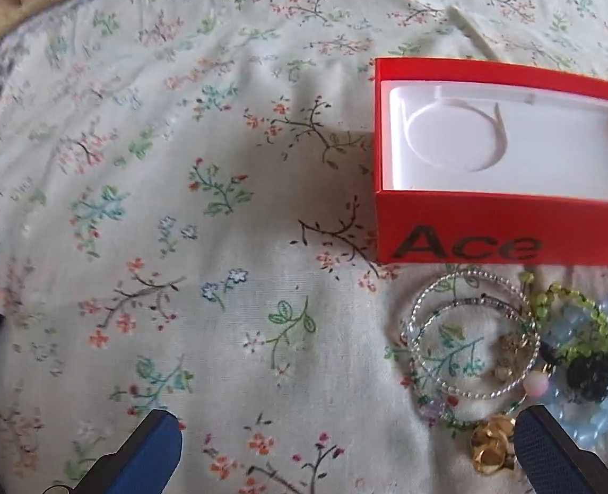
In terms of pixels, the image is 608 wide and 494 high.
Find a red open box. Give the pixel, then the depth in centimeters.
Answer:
(533,245), 15.7 centimeters

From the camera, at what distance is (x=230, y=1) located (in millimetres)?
361

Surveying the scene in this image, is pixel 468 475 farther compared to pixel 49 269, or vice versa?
pixel 49 269

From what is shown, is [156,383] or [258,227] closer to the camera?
[156,383]

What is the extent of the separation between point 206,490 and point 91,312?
0.365 feet

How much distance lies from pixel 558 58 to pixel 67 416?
427 millimetres

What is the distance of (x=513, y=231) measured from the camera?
0.496 ft

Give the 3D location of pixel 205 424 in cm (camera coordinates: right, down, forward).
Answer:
(-4.5, 7.5, 15.3)

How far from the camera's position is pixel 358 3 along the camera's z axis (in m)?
0.341

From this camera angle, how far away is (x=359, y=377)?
0.160 meters

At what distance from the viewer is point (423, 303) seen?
0.571ft

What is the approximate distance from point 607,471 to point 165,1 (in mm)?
514

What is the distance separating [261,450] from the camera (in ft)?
0.481

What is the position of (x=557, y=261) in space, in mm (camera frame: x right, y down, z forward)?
(128, 5, 168)

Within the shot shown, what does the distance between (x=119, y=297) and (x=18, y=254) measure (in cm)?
11.7

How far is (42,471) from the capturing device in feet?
0.480

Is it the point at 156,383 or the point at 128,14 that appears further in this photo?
the point at 128,14

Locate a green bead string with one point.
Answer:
(582, 317)

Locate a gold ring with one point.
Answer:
(492, 446)

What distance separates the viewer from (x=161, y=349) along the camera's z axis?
17.2 centimetres
